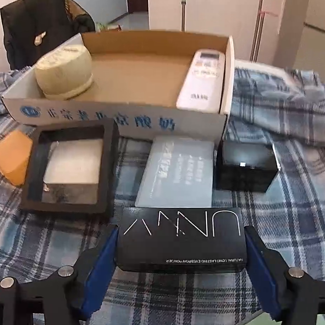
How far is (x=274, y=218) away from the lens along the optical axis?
137mm

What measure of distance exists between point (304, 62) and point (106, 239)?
123.7cm

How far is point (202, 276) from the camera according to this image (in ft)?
0.385

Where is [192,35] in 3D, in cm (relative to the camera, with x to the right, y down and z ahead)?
(3.8, -17.5, 26.0)

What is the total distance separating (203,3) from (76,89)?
1390 mm

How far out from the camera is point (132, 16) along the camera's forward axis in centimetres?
328.8

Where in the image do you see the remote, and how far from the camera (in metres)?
[203, 80], 0.215 metres

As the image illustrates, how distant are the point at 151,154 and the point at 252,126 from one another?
0.361 feet

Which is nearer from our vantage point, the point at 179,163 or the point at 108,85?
the point at 179,163

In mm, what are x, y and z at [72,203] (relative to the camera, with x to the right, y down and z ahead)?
(-62, 27, 137)

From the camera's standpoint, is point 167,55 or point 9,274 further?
point 167,55

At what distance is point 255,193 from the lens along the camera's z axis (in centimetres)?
15.2

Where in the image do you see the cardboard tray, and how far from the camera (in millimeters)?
(123, 118), 168 millimeters

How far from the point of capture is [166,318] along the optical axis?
0.334 feet

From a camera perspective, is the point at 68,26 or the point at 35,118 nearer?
the point at 35,118

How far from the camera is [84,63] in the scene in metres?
0.220

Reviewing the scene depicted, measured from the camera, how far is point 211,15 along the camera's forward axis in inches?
47.15

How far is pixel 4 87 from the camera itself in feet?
0.850

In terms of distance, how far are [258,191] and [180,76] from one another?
170 millimetres

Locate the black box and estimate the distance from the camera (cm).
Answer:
[181, 239], 10.2 cm
